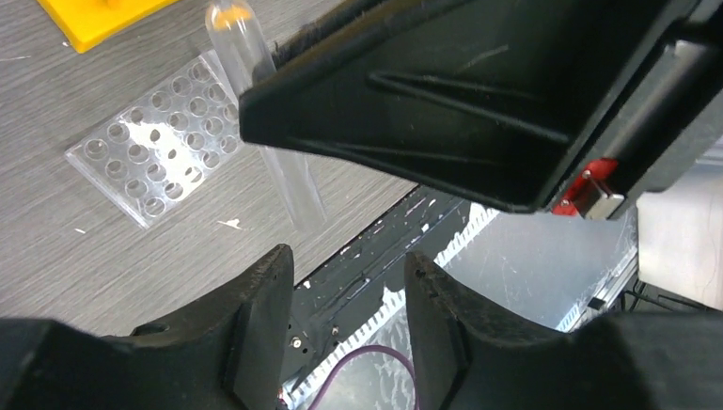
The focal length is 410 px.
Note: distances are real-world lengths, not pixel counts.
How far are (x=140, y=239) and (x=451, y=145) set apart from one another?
1.035ft

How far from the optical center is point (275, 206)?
0.406 m

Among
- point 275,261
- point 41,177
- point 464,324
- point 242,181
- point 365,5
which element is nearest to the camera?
point 464,324

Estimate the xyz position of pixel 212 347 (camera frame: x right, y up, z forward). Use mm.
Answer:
(-24, -23, 65)

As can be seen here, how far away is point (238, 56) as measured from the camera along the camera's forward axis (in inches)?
3.79

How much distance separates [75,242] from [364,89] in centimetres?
31.6

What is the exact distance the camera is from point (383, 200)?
0.486m

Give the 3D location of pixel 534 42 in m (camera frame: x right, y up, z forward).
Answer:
(0.038, 0.035, 0.089)

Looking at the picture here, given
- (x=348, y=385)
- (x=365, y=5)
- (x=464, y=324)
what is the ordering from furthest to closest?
(x=348, y=385)
(x=365, y=5)
(x=464, y=324)

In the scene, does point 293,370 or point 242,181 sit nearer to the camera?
point 242,181

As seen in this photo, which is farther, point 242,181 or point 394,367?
point 394,367

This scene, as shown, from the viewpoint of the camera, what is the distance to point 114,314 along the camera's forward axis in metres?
0.337

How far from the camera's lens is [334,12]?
0.102 meters

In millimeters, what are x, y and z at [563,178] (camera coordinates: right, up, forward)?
(50, 7, 100)

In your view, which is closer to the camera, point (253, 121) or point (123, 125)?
point (253, 121)

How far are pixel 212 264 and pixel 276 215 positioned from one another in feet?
0.252

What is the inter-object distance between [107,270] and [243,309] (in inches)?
12.04

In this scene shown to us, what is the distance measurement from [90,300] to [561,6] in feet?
1.231

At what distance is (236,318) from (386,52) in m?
0.065

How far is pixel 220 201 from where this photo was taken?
0.372 metres

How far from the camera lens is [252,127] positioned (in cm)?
10.2

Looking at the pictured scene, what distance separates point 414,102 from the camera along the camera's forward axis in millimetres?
98

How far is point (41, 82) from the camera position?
0.279 meters
